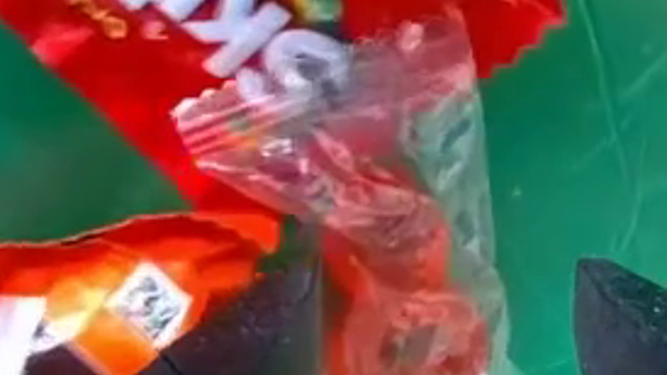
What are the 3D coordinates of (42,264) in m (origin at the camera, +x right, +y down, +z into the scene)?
(-0.034, 0.009, 0.096)

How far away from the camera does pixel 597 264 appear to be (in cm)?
10.2

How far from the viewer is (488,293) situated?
0.382 ft

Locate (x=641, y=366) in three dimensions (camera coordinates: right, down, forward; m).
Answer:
(0.033, 0.019, 0.083)

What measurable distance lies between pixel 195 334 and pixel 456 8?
1.98 inches

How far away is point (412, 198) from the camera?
0.11m

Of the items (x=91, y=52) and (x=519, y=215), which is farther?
(x=519, y=215)

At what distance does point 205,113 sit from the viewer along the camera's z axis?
106mm

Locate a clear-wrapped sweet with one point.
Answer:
(385, 256)

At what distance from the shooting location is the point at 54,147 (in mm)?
114

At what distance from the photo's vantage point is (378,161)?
107mm

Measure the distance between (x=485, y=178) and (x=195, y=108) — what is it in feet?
0.14

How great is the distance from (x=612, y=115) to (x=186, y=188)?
0.217ft

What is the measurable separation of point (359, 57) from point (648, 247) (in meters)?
0.07

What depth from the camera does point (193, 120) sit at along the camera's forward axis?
107 millimetres

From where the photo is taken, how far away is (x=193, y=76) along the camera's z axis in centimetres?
10.4
